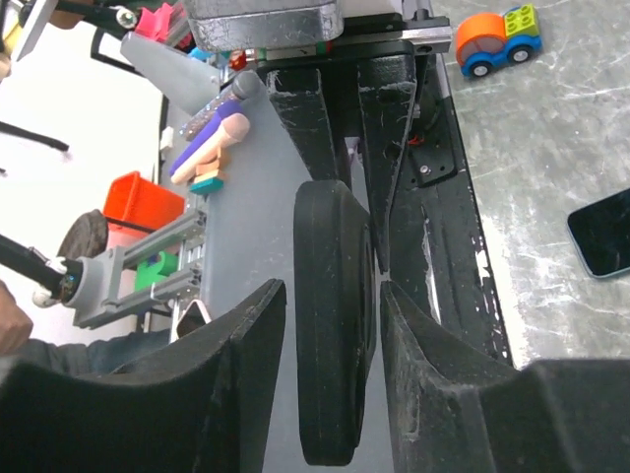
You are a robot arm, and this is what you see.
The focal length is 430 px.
the spot at <356, 306> observed depth:
124 millimetres.
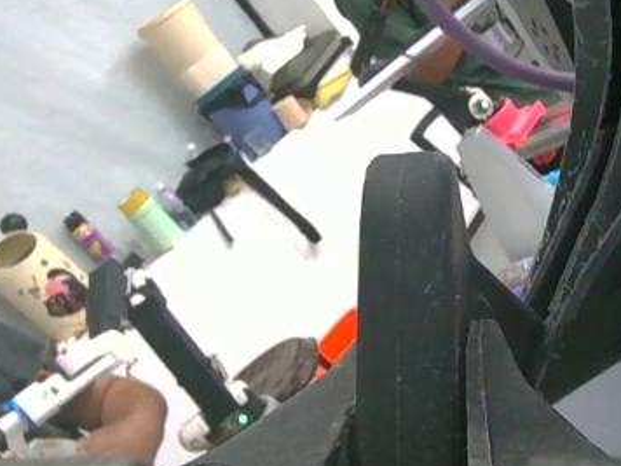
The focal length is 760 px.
the spot at <63, 259> observed depth:
2627 millimetres.
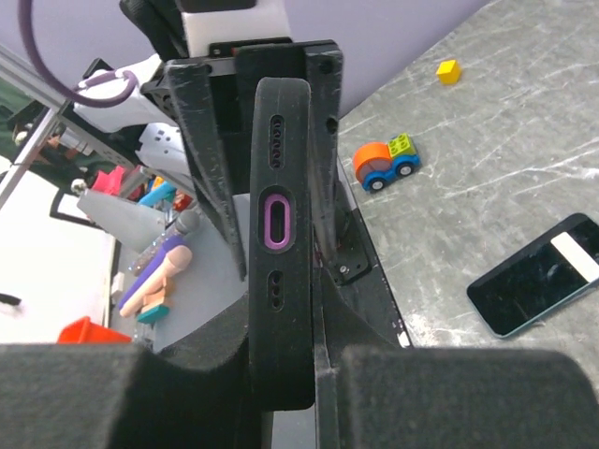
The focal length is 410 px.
the spot at <219, 336> observed depth:
83 millimetres.
